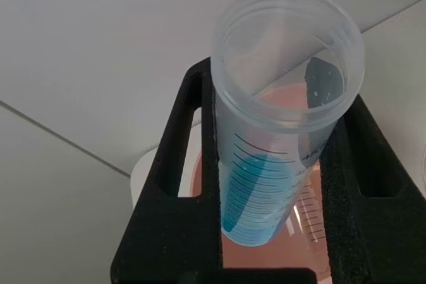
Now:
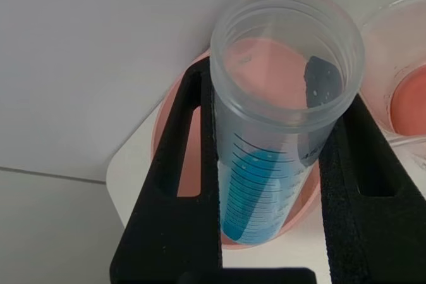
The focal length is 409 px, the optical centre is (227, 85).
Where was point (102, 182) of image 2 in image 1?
[127, 175]
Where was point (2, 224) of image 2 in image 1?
[23, 181]
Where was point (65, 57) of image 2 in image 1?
[145, 47]
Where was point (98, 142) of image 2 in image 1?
[139, 135]
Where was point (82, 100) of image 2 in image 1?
[143, 91]
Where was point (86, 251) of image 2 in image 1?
[83, 234]
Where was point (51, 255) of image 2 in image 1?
[51, 226]
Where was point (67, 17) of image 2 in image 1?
[163, 12]
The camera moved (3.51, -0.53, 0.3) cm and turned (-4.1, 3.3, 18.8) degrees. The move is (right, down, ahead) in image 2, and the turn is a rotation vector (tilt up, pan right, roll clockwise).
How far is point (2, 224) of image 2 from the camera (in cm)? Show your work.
Same point in image 1: (23, 181)
Lens distortion: small
Corrected for the turn = (23, 181) rotated by (4.1, -3.3, -18.8) degrees = (36, 218)
Disparity in x = 36 - 2 = 34 px
Pixels from centre = 36 - 227 = -191 px
Depth = (focal length * move right - pixels from centre * move ahead) / disparity = (409 * 3.51 - (-191) * 0.3) / 34 = (1435.59 - (-57.3)) / 34 = 1492.89 / 34 = 43.9 cm
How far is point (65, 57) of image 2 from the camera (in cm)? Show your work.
Same point in image 1: (145, 47)
Lens distortion: small
Corrected for the turn = (145, 47) rotated by (4.1, -3.3, -18.8) degrees = (107, 50)
Disparity in x = 107 - 65 = 42 px
Pixels from centre = 107 - 227 = -120 px
Depth = (focal length * move right - pixels from centre * move ahead) / disparity = (409 * 3.51 - (-120) * 0.3) / 42 = (1435.59 - (-36)) / 42 = 1471.59 / 42 = 35.0 cm
